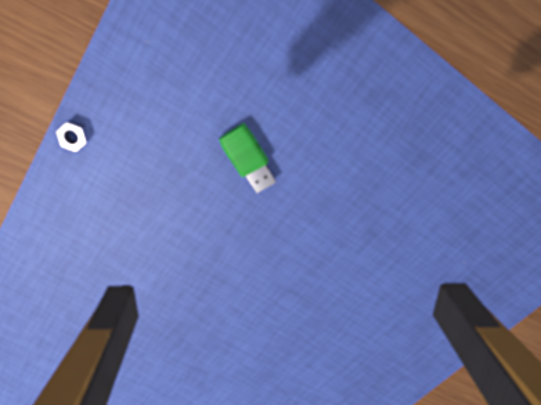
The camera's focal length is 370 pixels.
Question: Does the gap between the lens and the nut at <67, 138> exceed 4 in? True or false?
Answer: true

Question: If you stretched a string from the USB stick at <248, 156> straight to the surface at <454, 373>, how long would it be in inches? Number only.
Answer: 8.5

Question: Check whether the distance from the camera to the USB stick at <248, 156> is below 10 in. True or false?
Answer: true

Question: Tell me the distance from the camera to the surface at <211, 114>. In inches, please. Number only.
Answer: 7.4

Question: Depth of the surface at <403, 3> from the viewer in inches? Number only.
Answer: 6.7

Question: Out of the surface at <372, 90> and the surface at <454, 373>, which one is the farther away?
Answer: surface at <454, 373>

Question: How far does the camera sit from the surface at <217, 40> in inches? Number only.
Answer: 6.8

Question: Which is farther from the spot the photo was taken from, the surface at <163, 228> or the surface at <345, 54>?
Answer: surface at <163, 228>

